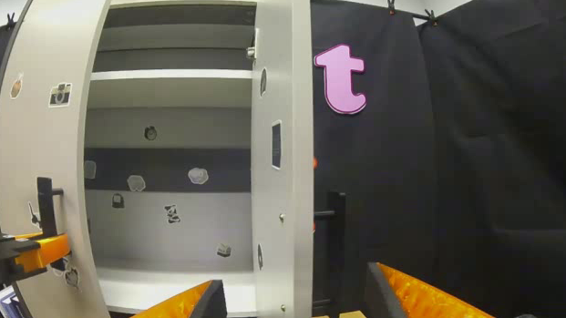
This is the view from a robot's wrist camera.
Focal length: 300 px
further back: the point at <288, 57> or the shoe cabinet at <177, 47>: The shoe cabinet at <177, 47>.
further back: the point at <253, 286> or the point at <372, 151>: The point at <372, 151>.
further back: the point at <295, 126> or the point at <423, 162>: The point at <423, 162>.
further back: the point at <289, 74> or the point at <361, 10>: The point at <361, 10>.
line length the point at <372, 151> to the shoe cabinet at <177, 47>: 64.5 cm.
